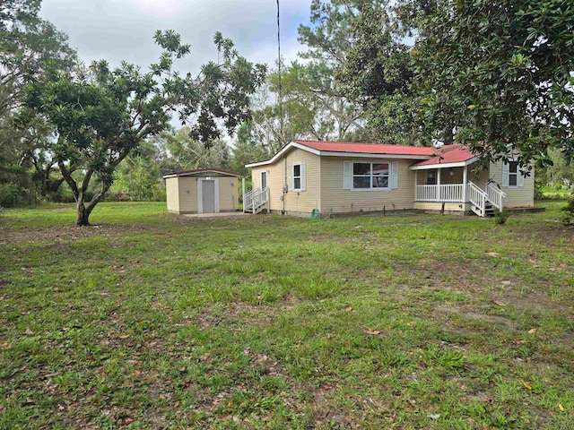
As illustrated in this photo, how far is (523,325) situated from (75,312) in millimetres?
4551

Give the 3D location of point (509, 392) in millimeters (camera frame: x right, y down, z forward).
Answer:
(1453, 1161, 2371)

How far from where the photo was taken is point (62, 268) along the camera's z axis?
599cm

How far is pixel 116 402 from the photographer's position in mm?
2328

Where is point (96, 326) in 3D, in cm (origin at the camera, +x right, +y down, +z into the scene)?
(-185, 108, 353)

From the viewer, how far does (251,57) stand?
603 inches

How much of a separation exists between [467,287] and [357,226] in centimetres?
662

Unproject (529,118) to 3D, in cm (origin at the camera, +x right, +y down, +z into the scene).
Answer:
(291, -116, 437)

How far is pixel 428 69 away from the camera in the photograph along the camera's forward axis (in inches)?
199

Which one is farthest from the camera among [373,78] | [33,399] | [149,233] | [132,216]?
[373,78]

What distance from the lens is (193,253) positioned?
7.17 m

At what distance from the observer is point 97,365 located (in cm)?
279

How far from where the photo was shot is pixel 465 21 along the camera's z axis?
4.33 m

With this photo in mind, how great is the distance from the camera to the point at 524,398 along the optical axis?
2314 millimetres

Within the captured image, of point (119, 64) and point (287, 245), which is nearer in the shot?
point (287, 245)

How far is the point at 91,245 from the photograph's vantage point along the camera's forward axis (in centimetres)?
838

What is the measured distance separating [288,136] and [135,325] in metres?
28.2

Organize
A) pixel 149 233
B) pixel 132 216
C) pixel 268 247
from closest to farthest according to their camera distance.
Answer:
1. pixel 268 247
2. pixel 149 233
3. pixel 132 216

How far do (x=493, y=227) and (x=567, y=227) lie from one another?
170cm

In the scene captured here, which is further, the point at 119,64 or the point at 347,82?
the point at 347,82

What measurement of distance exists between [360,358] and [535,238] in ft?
24.1

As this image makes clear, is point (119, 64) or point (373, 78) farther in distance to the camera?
point (373, 78)

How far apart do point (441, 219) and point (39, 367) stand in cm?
1238
